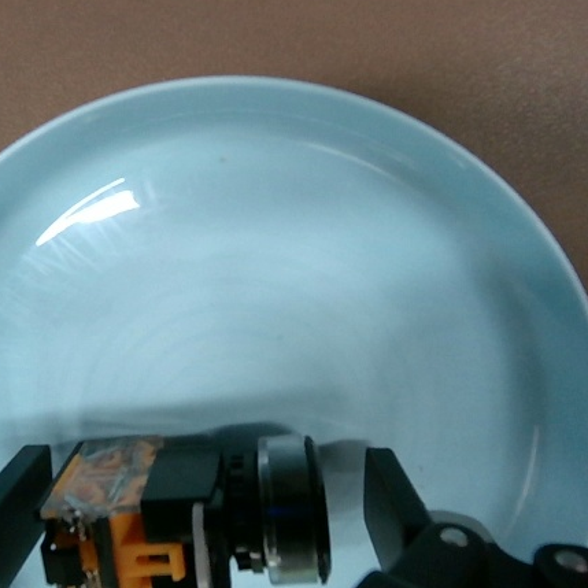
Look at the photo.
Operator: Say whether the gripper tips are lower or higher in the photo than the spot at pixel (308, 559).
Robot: higher
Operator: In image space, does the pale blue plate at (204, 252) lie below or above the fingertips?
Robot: above
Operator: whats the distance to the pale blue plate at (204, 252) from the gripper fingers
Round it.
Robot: 7 cm
